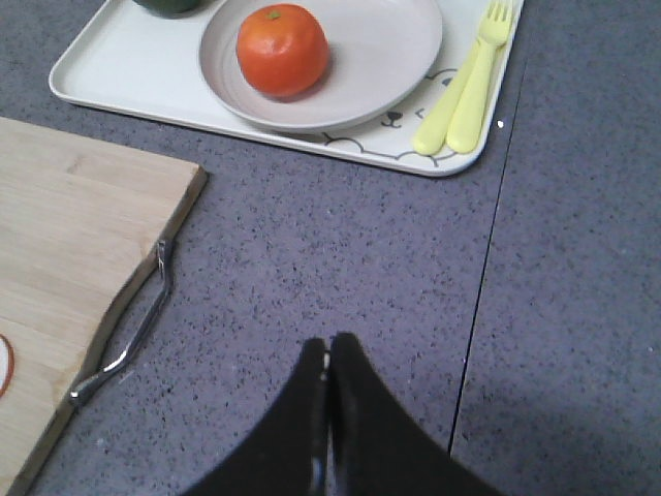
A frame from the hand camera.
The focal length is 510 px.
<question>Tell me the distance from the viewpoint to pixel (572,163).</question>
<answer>~36 centimetres.</answer>
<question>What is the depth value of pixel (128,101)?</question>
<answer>~44 centimetres.</answer>
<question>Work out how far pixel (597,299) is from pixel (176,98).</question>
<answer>~35 centimetres.</answer>
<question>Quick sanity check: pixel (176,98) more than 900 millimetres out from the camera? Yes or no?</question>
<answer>No.</answer>
